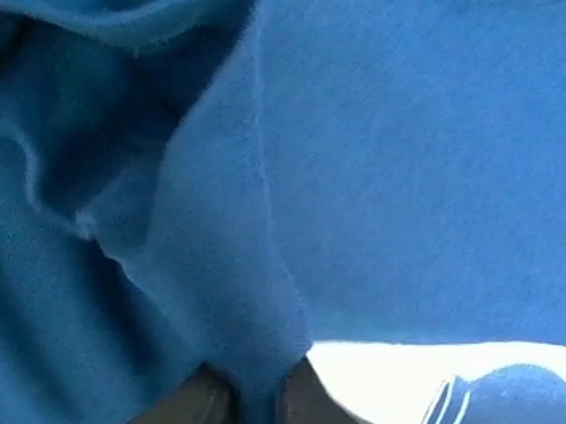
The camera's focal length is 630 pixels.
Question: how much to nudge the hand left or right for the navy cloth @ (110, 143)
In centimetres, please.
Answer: 3.4 cm left

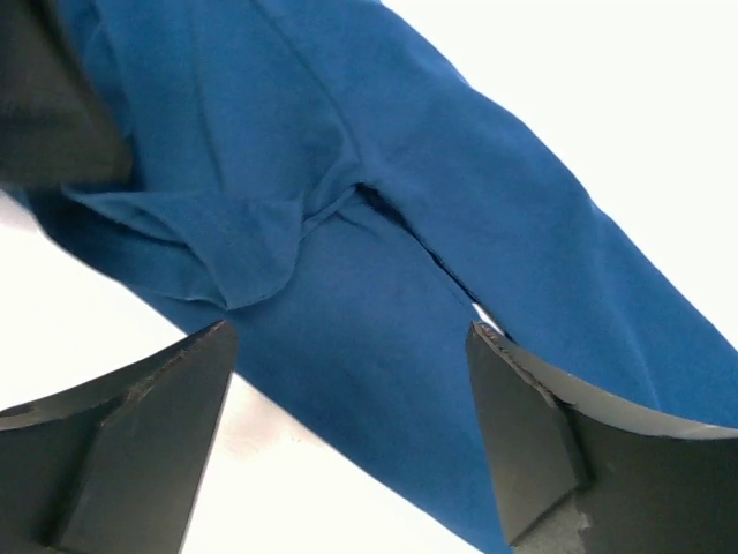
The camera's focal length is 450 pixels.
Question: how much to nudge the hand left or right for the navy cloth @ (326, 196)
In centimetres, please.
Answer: 1.6 cm left

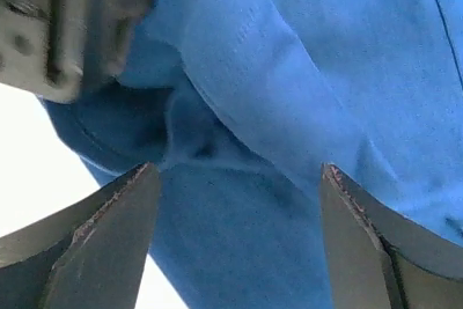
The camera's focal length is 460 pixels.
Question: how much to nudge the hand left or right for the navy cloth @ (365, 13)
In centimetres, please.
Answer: 4.6 cm right

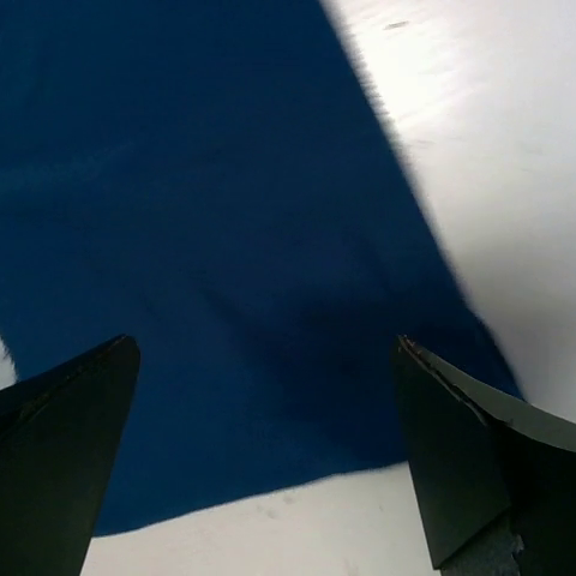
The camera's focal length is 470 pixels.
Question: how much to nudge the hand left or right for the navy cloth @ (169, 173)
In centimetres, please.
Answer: 5.0 cm left

